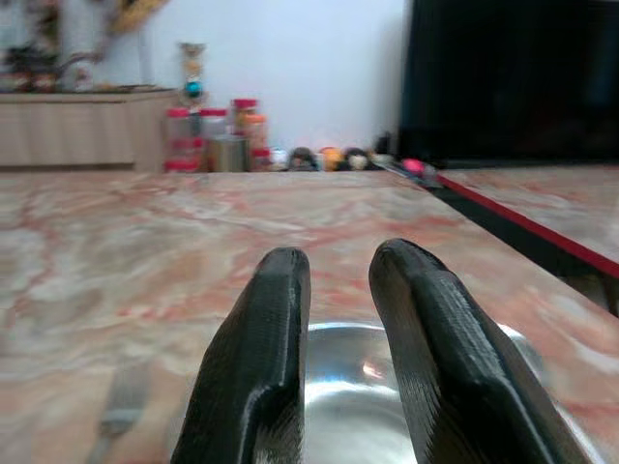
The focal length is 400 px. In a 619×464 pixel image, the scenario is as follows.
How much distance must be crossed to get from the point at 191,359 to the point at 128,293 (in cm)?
13.3

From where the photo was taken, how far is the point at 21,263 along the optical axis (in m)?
0.44

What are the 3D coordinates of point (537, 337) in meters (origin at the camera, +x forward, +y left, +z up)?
(0.328, -0.188, -0.089)

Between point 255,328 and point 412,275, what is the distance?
3.3 cm

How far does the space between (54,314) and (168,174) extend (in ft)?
1.92

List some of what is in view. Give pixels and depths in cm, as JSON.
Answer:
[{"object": "fork", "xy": [118, 407], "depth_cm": 24.0}]

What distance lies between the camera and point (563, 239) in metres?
0.57

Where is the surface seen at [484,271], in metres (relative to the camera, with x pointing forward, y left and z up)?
(0.453, -0.196, -0.045)

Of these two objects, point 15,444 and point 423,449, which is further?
point 15,444

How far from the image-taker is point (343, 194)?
785 mm

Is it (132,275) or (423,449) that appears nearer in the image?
(423,449)

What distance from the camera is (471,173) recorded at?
3.330 feet

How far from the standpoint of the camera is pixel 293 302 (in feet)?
0.23

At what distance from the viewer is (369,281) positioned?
11.1cm

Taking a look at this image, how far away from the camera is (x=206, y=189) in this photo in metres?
0.80

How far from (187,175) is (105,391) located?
0.68 m

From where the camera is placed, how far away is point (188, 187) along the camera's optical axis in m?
0.81

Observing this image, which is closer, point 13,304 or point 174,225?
point 13,304
